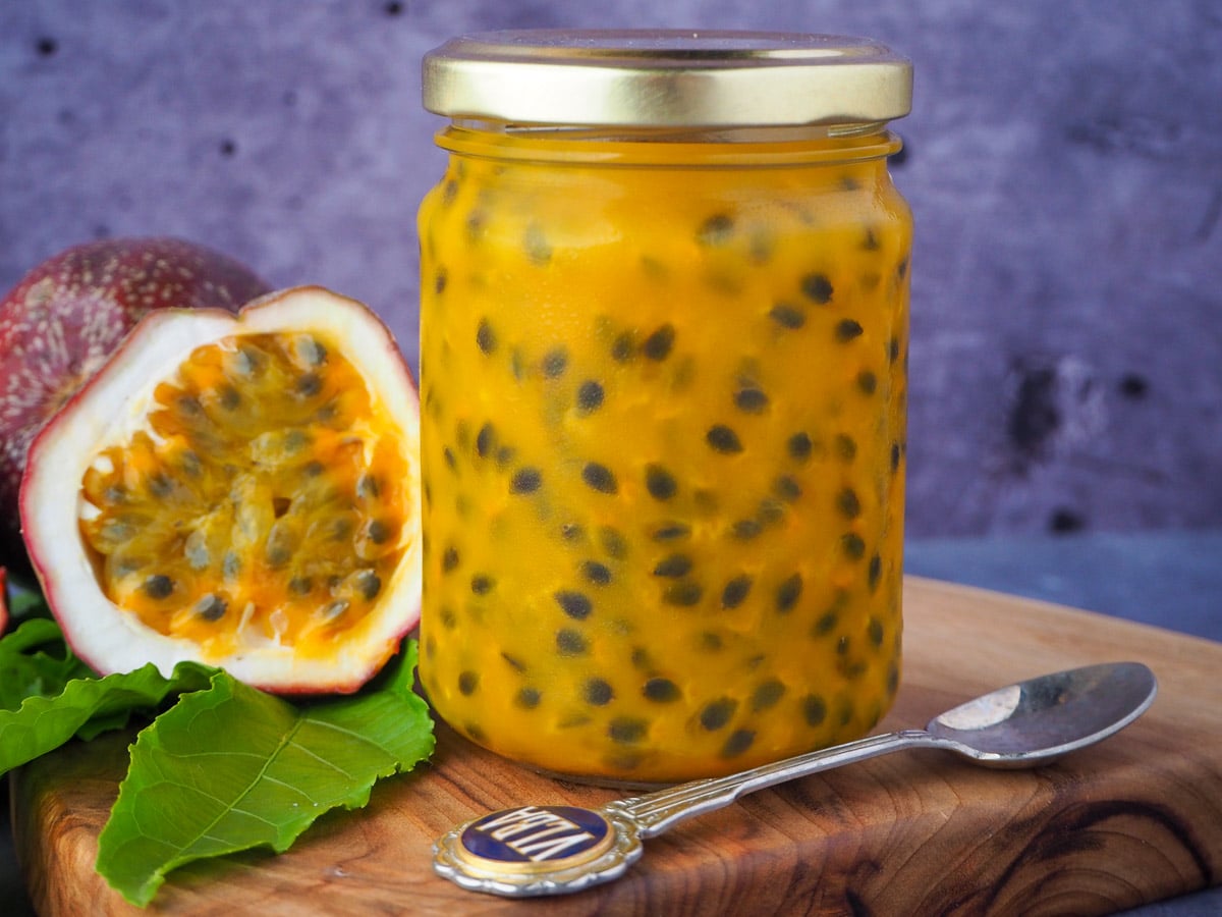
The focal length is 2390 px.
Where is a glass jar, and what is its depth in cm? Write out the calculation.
Location: (664, 398)
Edges: (658, 777), (670, 32)
Size in the image = √((670 − 658)² + (777 − 32)²) = 745 px
Actual size ≈ 10.1 cm
Distance = focal length × actual size / size in the image = 2390 × 10.1 / 745 = 32.4 cm
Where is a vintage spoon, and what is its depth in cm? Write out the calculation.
Location: (637, 819)
Edges: (438, 868), (1156, 683)
Size in the image = √((1156 − 438)² + (868 − 683)²) = 741 px
Actual size ≈ 10.0 cm
Distance = focal length × actual size / size in the image = 2390 × 10.0 / 741 = 32.3 cm
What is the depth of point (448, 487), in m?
0.340
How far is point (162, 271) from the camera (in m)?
0.422
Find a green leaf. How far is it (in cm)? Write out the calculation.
Location: (253, 772)
Edges: (99, 839), (422, 702)
Size in the image = √((422 − 99)² + (839 − 702)²) = 351 px
Actual size ≈ 4.9 cm
Distance = focal length × actual size / size in the image = 2390 × 4.9 / 351 = 33.4 cm
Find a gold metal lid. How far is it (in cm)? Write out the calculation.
Location: (666, 77)
Edges: (424, 77), (908, 81)
Size in the image = √((908 − 424)² + (81 − 77)²) = 484 px
Actual size ≈ 6.3 cm
Distance = focal length × actual size / size in the image = 2390 × 6.3 / 484 = 31.1 cm
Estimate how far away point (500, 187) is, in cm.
32.6
